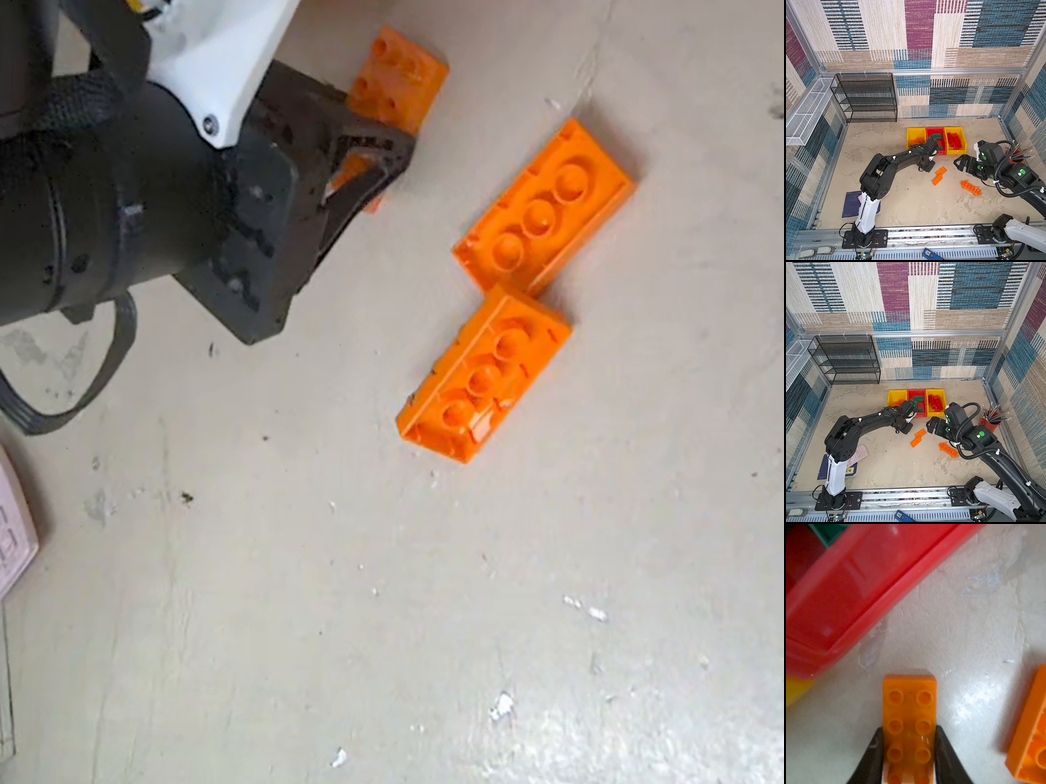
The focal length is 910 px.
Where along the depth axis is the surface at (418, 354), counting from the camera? 35.8cm
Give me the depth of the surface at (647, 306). 30.8cm
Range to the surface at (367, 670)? 38.1cm
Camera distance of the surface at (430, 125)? 34.7cm
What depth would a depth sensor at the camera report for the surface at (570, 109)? 31.7cm
